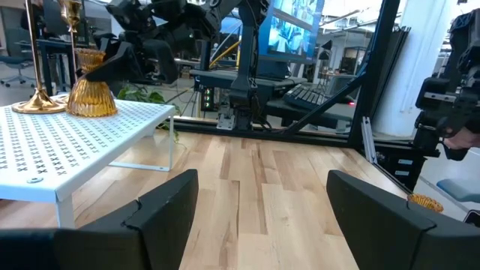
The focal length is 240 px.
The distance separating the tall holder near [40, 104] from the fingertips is 44.0 cm.
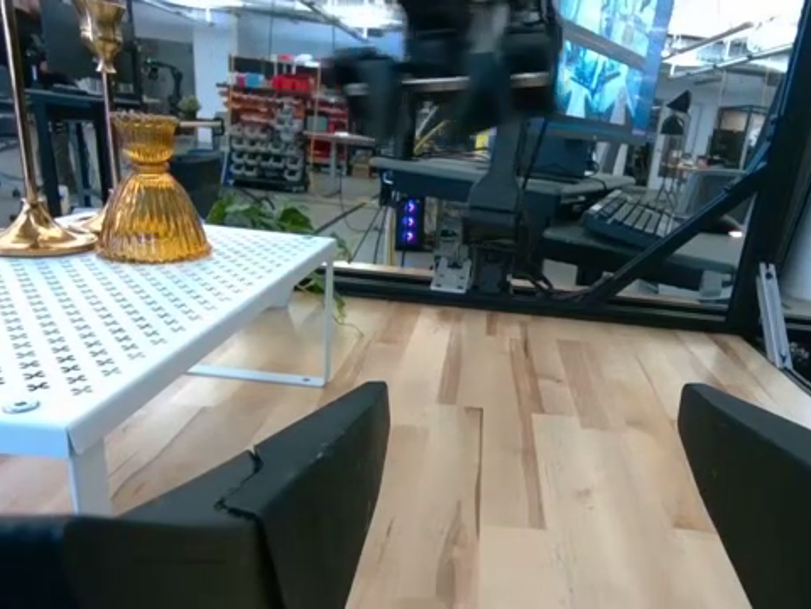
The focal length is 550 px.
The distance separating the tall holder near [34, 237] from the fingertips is 43.8 cm.
